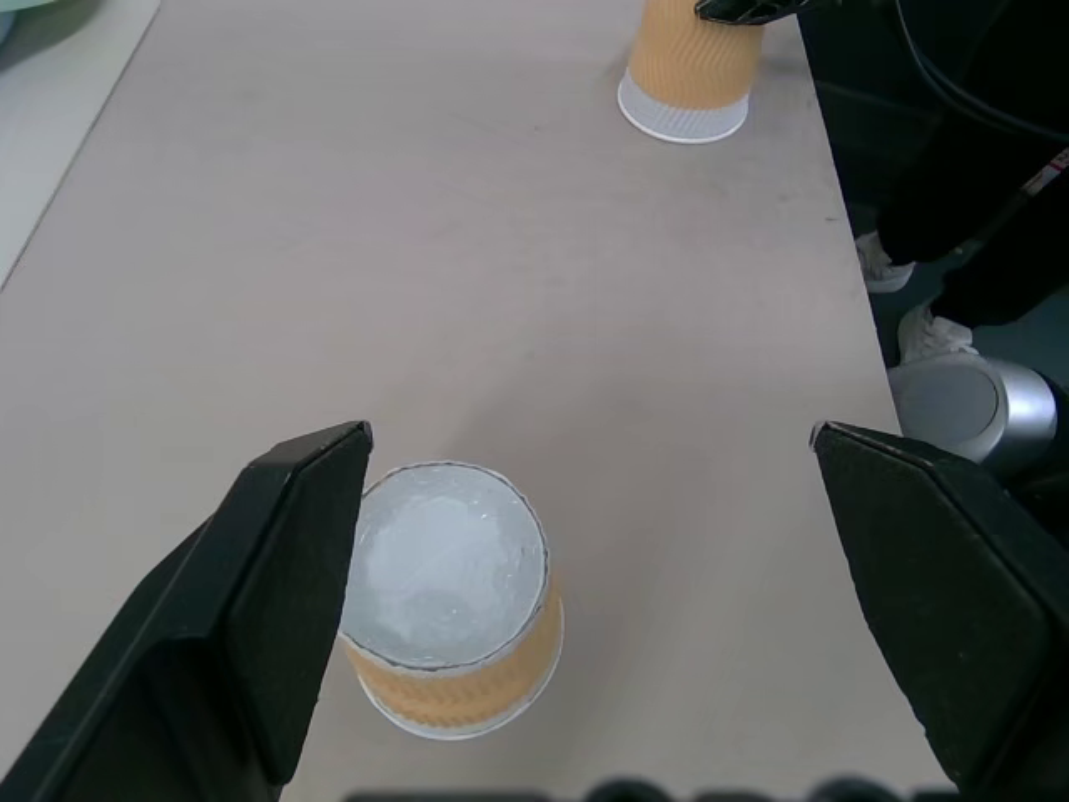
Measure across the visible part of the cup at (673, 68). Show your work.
Physical size ≈ 6.6 cm
Edge pixels: (632, 55), (748, 93)
Size in pixels = √((748 − 632)² + (93 − 55)²) = 122 px
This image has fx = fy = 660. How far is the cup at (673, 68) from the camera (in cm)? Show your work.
Distance from the camera = focal length × physical size / size in pixels = 660 × 6.6 / 122 = 35.7 cm
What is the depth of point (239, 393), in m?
0.270
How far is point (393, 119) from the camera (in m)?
0.357
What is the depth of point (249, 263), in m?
0.304
